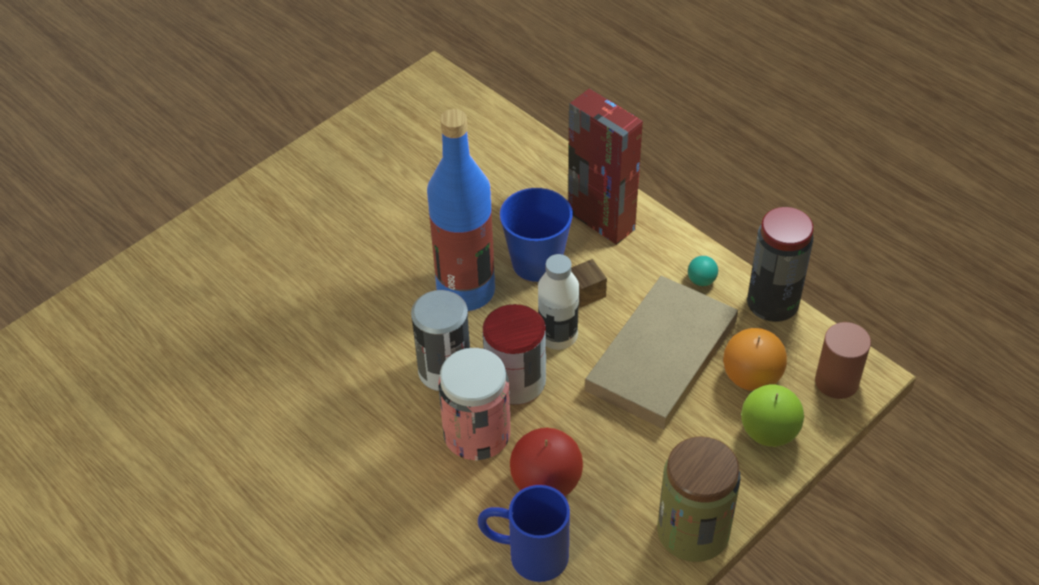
Q1. If I'm looking through this camera, how far away is the cylinder at (842, 360), in meters?
A1. 1.65 metres.

Q2. What's the distance to the box at (661, 352) from the camera position, in meters?
A2. 1.72 metres.

Q3. Depth reading at the cube at (589, 282), in meters?
A3. 1.78 metres.

Q4. what depth is the jar at (475, 404) at
(in meters)
A4. 1.57 metres.

Q5. Work out how far the spot at pixel (774, 344) is from the cylinder at (842, 360). (in meters)
A5. 0.08 metres.

Q6. From the camera, how far is the spot at pixel (759, 413), in meters?
A6. 1.62 metres.

Q7. what is distance of the spot at pixel (441, 240) to the camera
(in meters)
A7. 1.71 metres.

Q8. Which one is more distant from the lens: the spot at pixel (736, 222) or the spot at pixel (283, 366)?
A8. The spot at pixel (736, 222).

